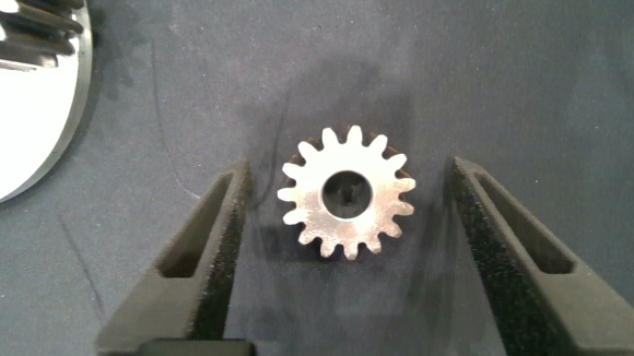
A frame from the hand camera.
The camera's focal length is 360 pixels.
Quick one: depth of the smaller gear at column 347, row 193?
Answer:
about 5.0 inches
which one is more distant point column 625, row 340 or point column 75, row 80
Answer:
point column 75, row 80
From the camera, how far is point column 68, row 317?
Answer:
about 5.8 inches
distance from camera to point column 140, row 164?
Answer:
about 5.3 inches
